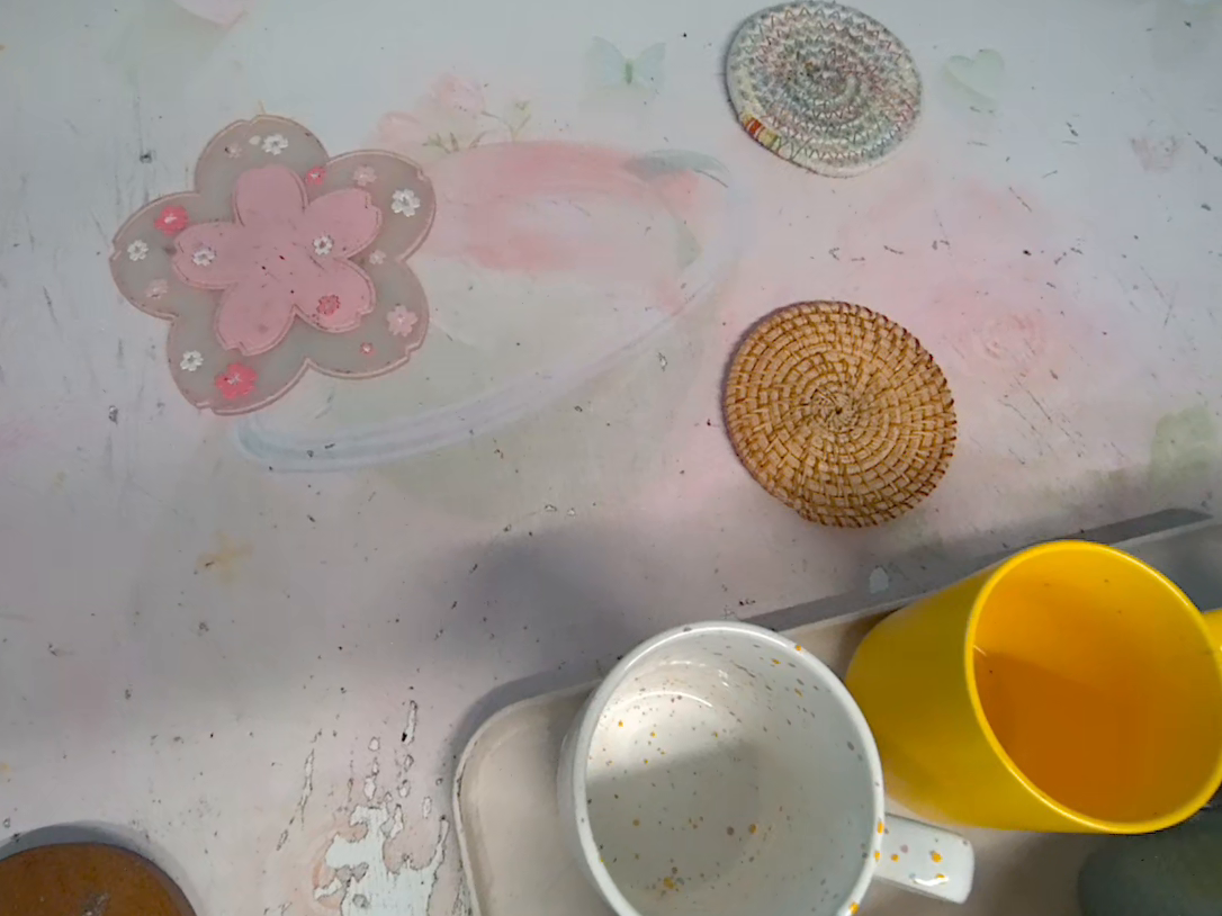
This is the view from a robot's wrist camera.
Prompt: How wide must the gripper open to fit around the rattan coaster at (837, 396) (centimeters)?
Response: 10.6 cm

